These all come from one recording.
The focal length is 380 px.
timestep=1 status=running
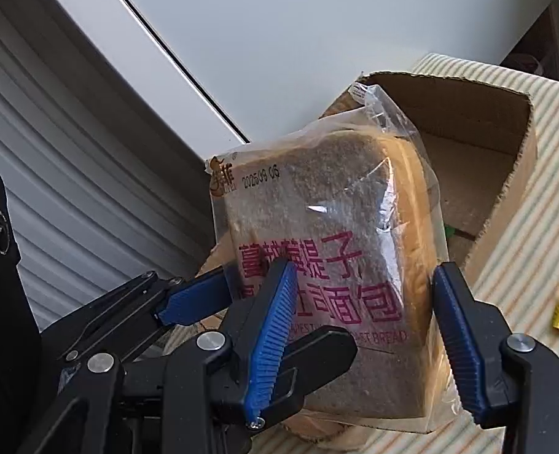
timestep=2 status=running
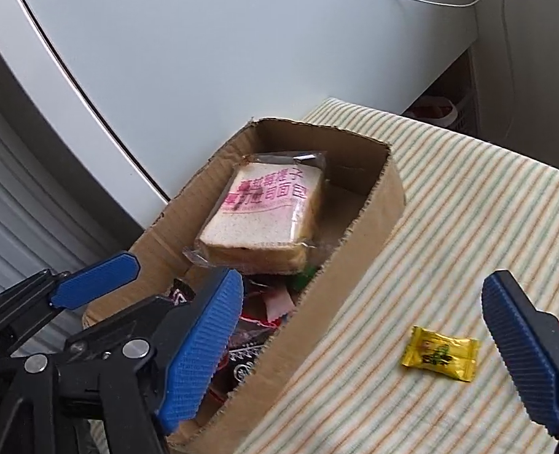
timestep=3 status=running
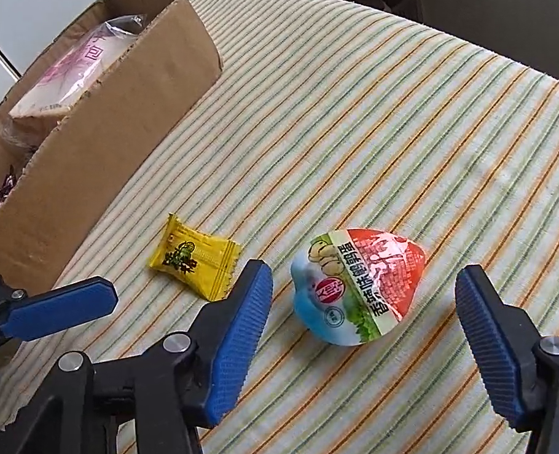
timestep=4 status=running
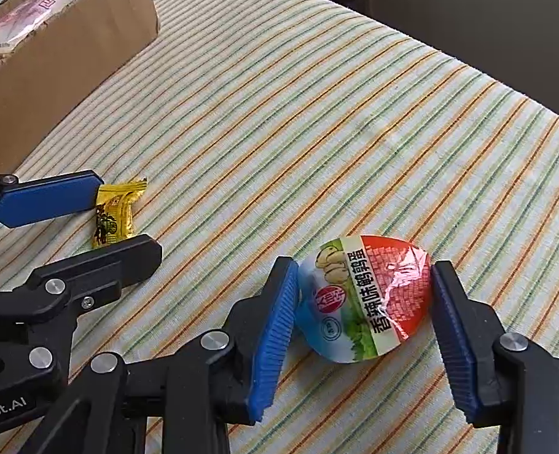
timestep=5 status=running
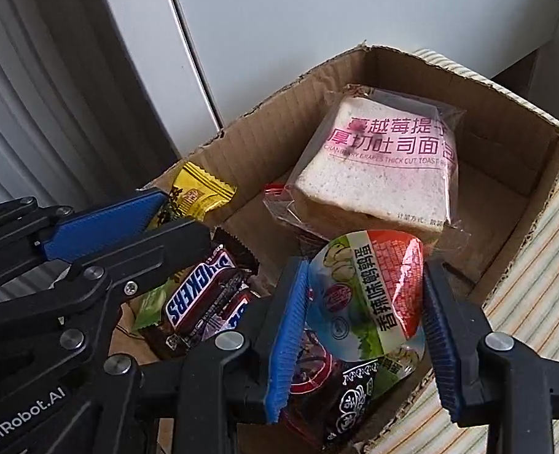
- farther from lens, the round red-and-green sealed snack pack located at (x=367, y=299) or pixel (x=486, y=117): pixel (x=486, y=117)
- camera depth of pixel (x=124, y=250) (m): 0.114
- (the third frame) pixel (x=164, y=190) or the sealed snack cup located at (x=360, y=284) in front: sealed snack cup located at (x=360, y=284)
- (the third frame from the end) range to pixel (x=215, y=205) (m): 0.182
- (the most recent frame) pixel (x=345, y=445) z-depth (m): 0.141
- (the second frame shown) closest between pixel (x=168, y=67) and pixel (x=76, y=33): pixel (x=76, y=33)
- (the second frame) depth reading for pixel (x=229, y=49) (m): 0.355
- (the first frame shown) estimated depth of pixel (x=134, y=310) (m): 0.154
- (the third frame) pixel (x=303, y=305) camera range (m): 0.125
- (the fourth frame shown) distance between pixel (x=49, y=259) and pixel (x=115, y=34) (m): 0.138
